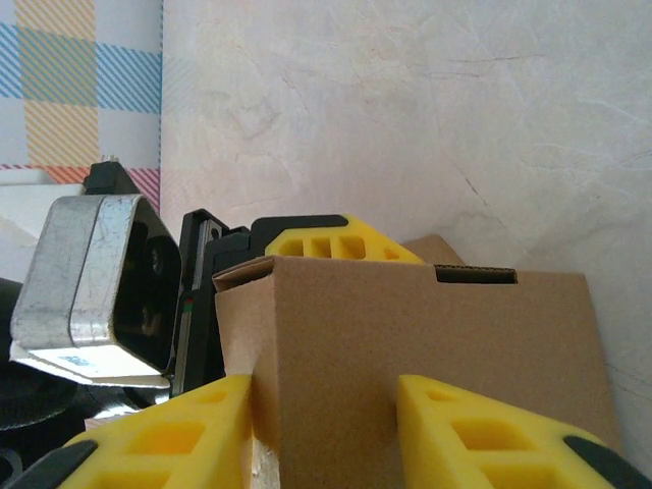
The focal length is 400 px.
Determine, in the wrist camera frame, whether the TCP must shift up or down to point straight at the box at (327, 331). up
